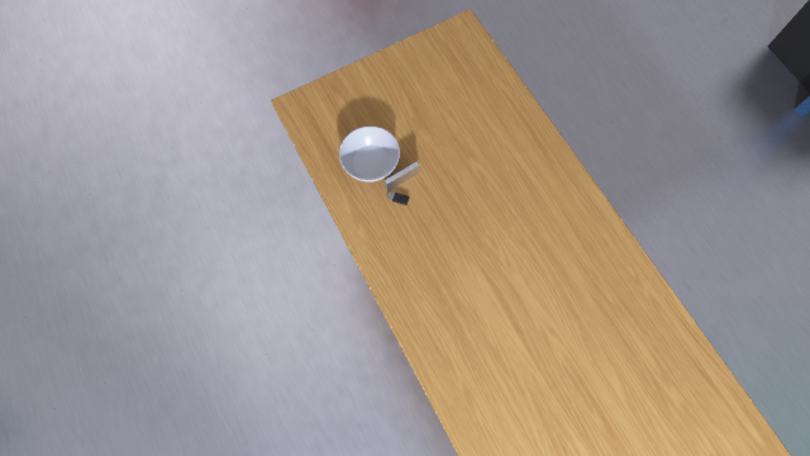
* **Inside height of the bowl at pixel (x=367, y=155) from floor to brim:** 0.037 meters
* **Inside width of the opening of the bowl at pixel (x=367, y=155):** 0.118 meters
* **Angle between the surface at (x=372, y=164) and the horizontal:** 0°
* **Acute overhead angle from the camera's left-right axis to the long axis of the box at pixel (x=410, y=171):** 33°
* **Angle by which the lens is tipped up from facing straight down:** 20°
